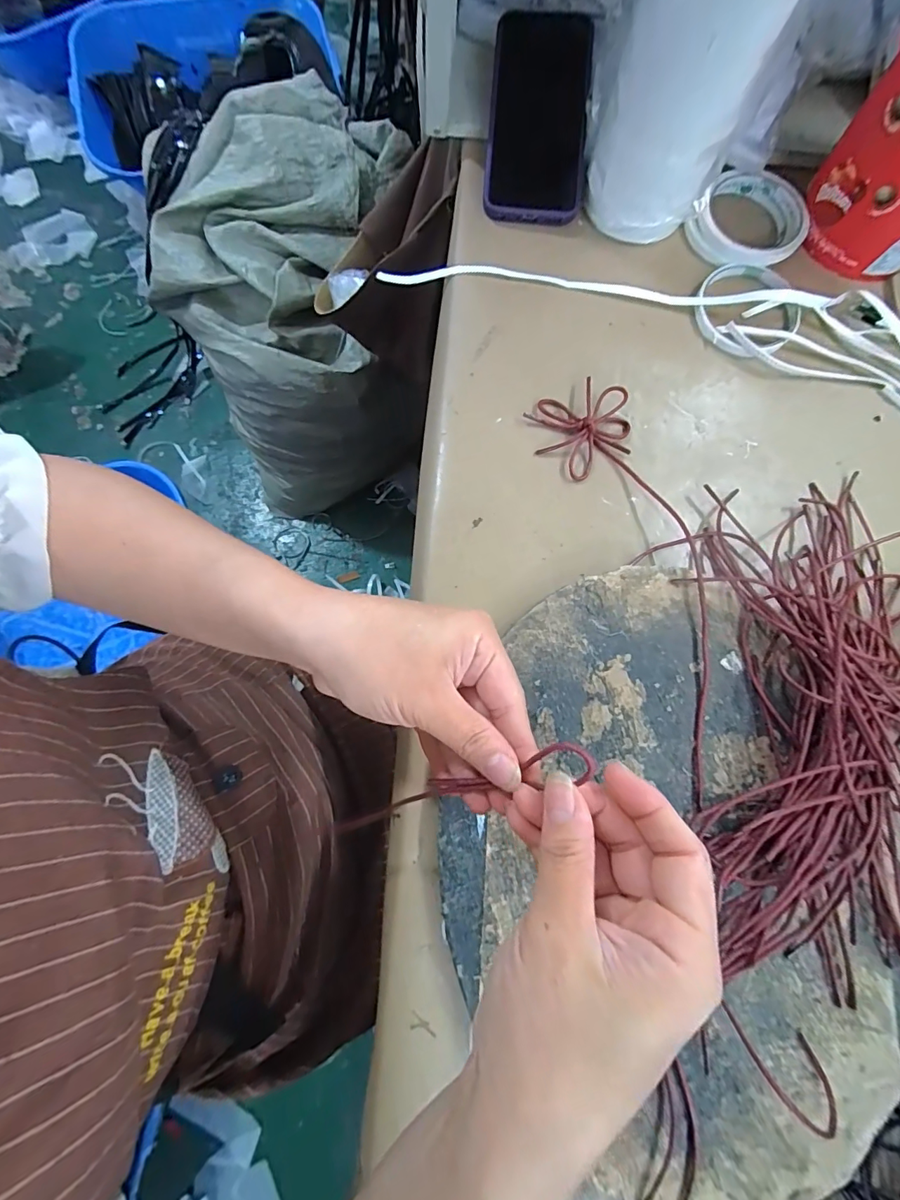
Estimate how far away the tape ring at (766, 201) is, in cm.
38.5
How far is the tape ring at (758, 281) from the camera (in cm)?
37.2
